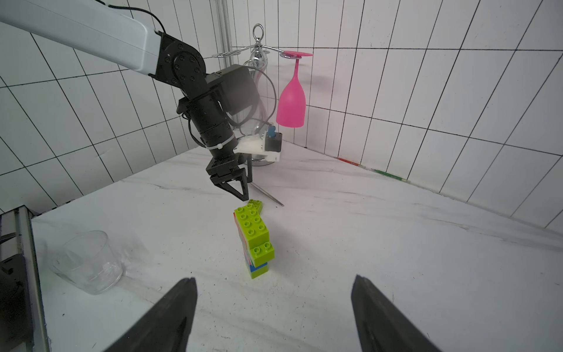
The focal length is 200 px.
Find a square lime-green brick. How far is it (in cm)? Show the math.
Pixel: (262, 253)
Opposite edges: (251, 259), (274, 249)
Size in the image = √((274 − 251)² + (259 − 249)²) = 25 px
Physical size ≈ 3.3 cm
Distance = focal length × physical size / size in the image = 200 × 3.3 / 25 = 26.4 cm
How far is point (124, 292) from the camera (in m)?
0.331
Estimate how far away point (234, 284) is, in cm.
33.6
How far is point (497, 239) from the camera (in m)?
0.387
